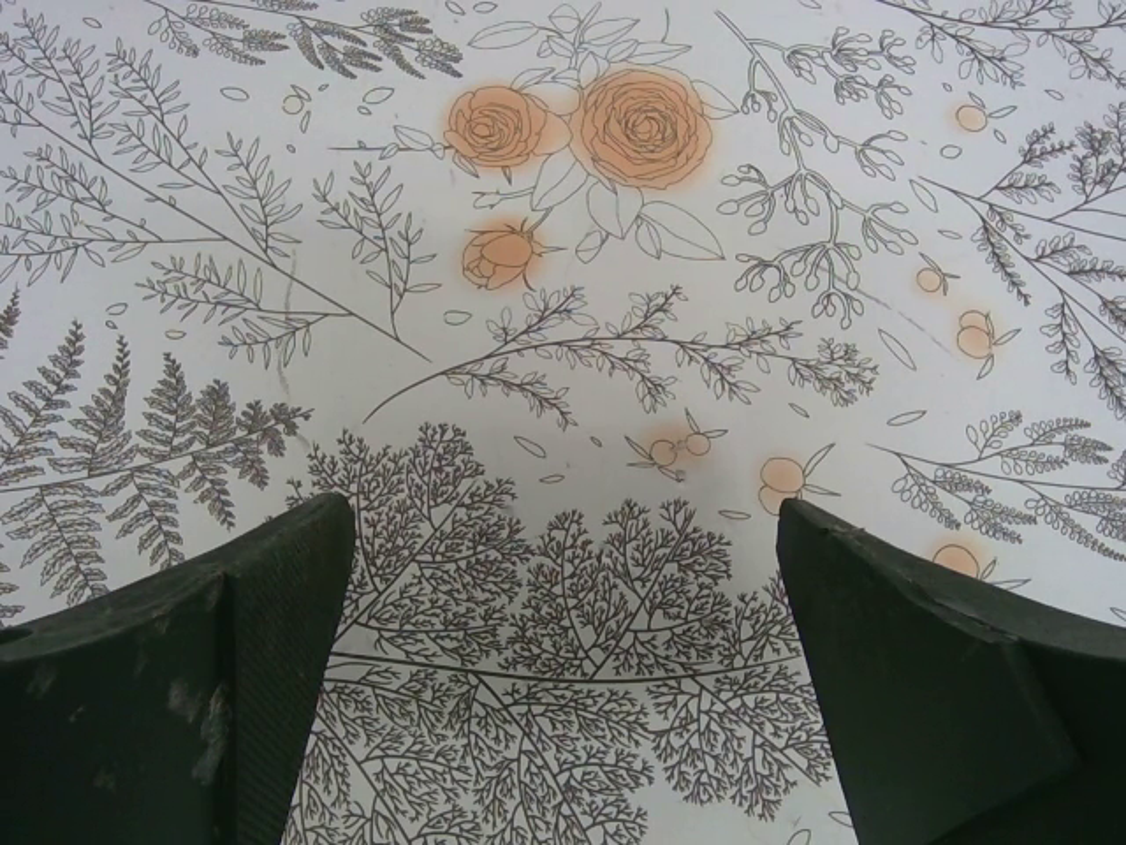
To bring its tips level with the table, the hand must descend 2.1 centimetres.
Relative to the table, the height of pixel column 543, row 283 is 0.0 centimetres.
